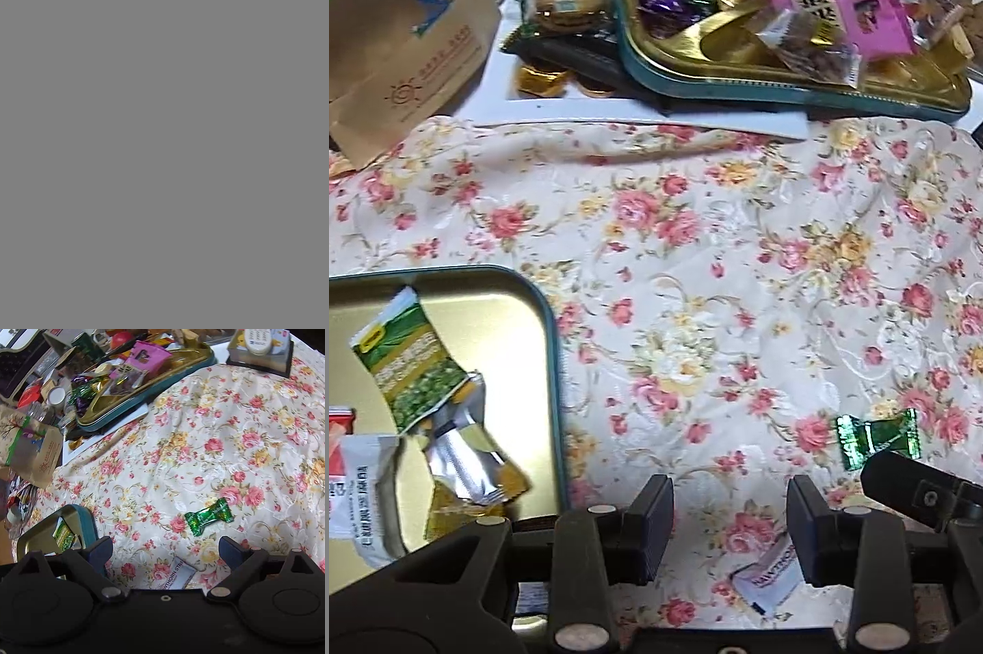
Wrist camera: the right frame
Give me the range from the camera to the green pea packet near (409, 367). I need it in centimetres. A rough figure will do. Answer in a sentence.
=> Seen from the camera, the green pea packet near (409, 367) lies at a depth of 26 centimetres.
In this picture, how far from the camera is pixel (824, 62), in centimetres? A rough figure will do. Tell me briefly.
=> The depth of pixel (824, 62) is 28 centimetres.
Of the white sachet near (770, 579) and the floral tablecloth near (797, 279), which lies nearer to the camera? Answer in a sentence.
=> Of the white sachet near (770, 579) and the floral tablecloth near (797, 279), nearest the camera position is the white sachet.
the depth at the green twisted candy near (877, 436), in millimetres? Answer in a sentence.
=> The green twisted candy near (877, 436) has a depth from the camera of 276 millimetres.
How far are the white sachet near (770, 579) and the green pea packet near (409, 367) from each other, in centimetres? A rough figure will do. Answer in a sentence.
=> The distance separating the white sachet near (770, 579) and the green pea packet near (409, 367) is roughly 23 centimetres.
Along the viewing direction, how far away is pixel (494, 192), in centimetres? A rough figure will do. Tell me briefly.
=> The camera is separated from pixel (494, 192) by 31 centimetres.
